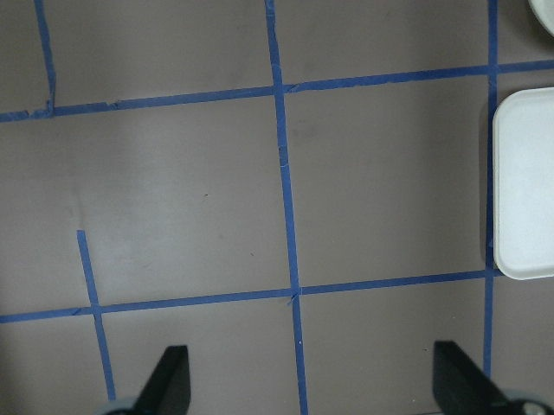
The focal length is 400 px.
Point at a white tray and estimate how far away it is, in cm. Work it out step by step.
Location: (524, 118)
Edge pixels: (523, 91), (523, 278)
Apparent size = 278 - 91 = 187 px
True size ~ 22.1 cm
Depth = focal length * true size / apparent size = 400 * 22.1 / 187 = 47.3 cm
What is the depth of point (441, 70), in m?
0.443
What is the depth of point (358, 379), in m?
0.519
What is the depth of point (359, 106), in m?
0.450
